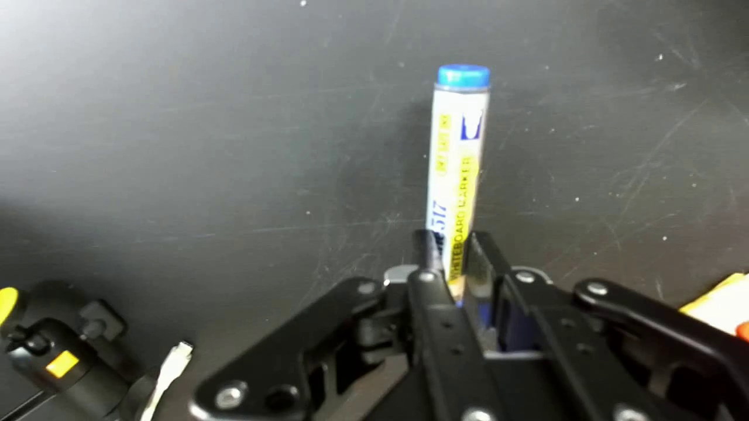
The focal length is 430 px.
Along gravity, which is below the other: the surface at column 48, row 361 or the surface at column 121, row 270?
the surface at column 121, row 270

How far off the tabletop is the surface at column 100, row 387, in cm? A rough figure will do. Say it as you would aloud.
three centimetres

